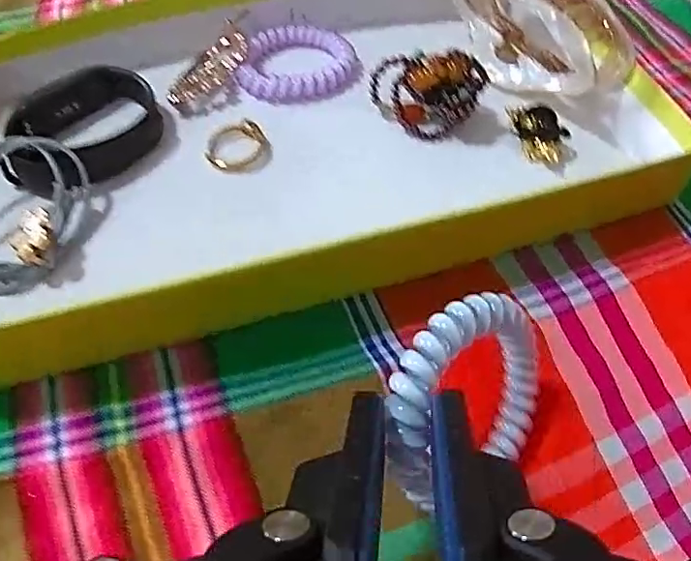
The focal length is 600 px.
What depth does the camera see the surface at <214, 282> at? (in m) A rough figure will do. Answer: Its depth is about 0.15m.
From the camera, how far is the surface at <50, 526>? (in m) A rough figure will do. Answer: Close to 0.14m.
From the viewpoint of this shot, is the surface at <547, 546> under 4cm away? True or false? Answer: false
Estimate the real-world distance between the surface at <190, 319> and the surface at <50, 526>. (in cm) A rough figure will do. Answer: Looks like 7cm.
